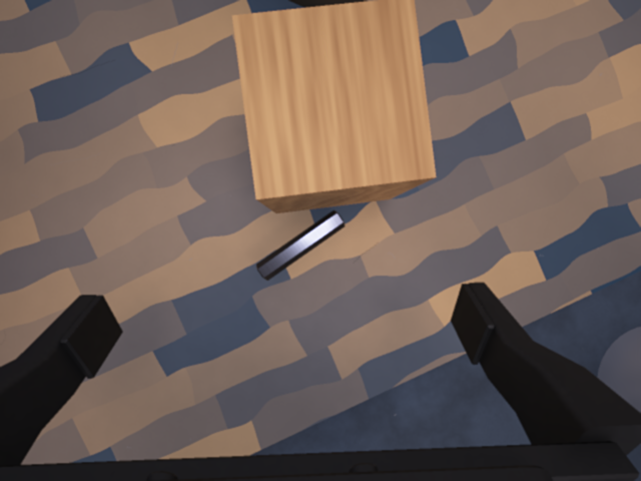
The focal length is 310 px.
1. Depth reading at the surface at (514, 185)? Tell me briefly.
Estimated at 152 mm.
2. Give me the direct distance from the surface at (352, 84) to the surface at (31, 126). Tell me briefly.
Roughly 153 mm in a straight line.
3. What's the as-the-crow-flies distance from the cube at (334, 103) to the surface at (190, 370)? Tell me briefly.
That's roughly 135 mm.
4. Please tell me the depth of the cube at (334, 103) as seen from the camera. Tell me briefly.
Approximately 94 mm.
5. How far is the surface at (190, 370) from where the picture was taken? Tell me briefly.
Maybe 148 mm.
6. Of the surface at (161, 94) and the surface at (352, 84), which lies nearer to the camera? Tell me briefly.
The surface at (352, 84) is in front.
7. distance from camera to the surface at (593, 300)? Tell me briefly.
Somewhere near 157 mm.
